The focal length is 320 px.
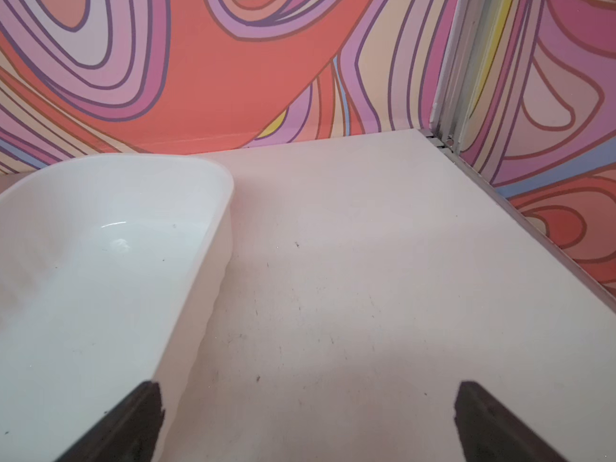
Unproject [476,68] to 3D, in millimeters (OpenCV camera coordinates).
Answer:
(220, -199, 410)

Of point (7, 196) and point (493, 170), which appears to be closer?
point (7, 196)

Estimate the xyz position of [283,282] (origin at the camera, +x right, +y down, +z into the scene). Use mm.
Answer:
(-19, 37, 247)

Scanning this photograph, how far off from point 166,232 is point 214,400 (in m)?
0.15

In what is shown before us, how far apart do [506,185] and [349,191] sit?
0.701ft

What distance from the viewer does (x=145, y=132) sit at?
40.8cm

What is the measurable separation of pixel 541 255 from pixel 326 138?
29.5 cm

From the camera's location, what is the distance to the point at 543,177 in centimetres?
34.5

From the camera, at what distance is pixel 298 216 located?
1.001 feet

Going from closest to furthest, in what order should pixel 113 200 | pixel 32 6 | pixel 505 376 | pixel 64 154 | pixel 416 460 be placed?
pixel 416 460 → pixel 505 376 → pixel 113 200 → pixel 32 6 → pixel 64 154

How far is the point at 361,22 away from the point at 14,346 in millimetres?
437

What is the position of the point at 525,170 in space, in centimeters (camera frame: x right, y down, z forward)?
(24.9, -6.6, 36.6)

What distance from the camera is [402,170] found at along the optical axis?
1.192ft

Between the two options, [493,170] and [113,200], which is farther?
[493,170]

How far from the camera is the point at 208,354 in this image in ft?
0.67

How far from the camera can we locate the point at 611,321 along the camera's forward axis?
0.22 metres

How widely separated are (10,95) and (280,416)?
17.51 inches

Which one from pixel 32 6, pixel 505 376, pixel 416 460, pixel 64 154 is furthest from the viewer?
pixel 64 154

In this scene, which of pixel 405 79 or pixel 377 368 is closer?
pixel 377 368

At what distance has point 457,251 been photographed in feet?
0.89

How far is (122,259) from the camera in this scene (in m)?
0.26

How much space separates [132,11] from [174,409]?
0.37 m

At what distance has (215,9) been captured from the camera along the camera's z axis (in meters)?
0.35
